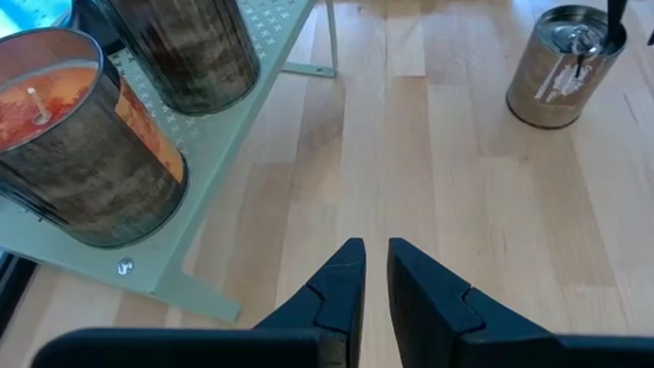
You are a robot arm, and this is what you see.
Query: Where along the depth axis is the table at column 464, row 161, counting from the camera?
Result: 14.9 in.
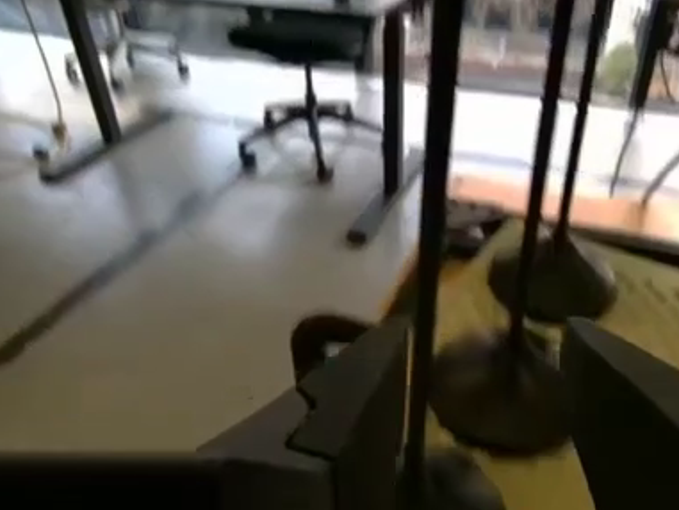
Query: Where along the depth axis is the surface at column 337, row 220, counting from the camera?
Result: 85.7 in.
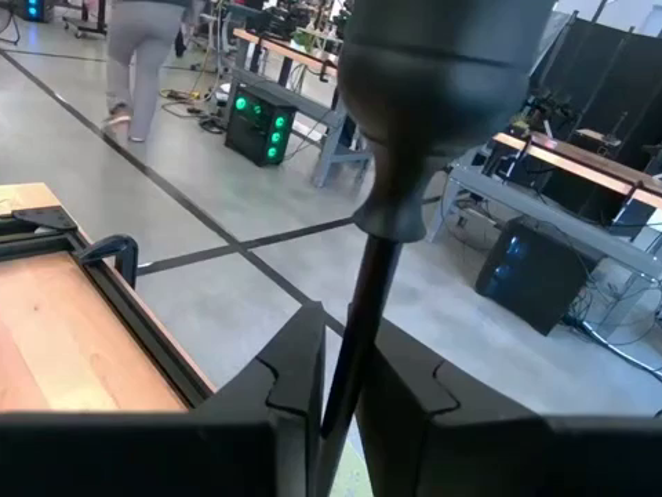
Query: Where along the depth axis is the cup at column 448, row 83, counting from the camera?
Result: 2.6 in.
